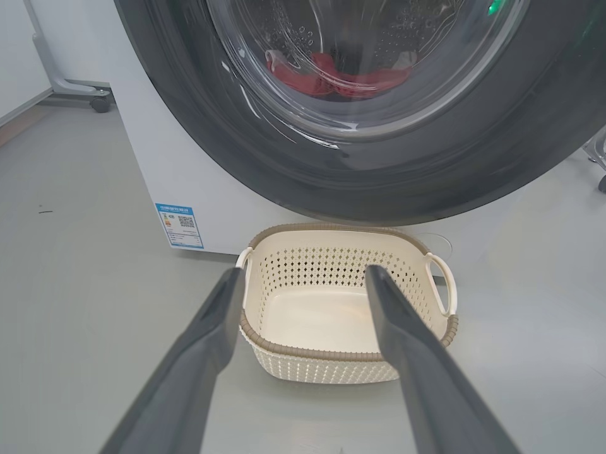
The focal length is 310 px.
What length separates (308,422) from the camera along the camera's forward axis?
0.39m

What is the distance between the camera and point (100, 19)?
32.9 cm

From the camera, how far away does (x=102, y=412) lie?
356mm

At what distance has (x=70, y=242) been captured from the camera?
0.53 metres

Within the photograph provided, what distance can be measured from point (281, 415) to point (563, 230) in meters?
0.83

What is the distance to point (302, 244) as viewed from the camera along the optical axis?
48.1cm

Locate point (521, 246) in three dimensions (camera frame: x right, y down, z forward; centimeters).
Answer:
(53.2, 4.7, 74.6)

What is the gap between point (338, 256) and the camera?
0.49 meters

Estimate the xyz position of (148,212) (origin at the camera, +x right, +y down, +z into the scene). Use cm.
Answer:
(-30.8, -2.9, 61.5)

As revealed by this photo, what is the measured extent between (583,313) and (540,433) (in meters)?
0.32

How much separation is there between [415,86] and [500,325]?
18.39 inches

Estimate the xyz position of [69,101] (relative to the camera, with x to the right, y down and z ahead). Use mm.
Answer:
(-676, -365, 887)

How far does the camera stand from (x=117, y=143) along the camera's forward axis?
2.512ft

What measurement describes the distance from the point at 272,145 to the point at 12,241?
0.49 meters

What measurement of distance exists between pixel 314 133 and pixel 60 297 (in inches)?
17.57

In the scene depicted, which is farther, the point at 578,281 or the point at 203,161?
the point at 578,281

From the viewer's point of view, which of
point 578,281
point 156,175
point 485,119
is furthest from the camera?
point 578,281

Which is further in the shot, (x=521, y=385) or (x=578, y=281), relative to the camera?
(x=578, y=281)

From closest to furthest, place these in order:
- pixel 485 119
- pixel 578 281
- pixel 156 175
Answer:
pixel 485 119 < pixel 156 175 < pixel 578 281

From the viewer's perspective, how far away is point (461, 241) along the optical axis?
0.48m

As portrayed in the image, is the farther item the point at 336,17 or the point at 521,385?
the point at 521,385

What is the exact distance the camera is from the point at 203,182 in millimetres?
456

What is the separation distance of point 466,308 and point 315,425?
0.37 meters
